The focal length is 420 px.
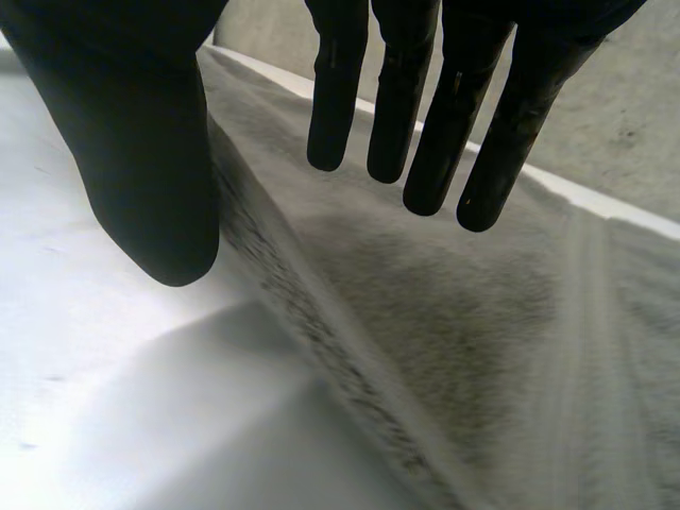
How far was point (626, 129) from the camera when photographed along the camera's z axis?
51.6 centimetres

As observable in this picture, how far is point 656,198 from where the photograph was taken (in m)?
0.515

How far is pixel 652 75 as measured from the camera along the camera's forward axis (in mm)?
488

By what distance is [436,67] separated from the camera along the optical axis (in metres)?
0.632

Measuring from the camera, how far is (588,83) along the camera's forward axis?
0.526 metres

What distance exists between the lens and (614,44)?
1.644 ft

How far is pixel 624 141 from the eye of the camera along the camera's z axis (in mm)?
520

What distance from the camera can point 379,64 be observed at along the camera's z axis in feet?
2.251

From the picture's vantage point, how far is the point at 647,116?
50.1cm
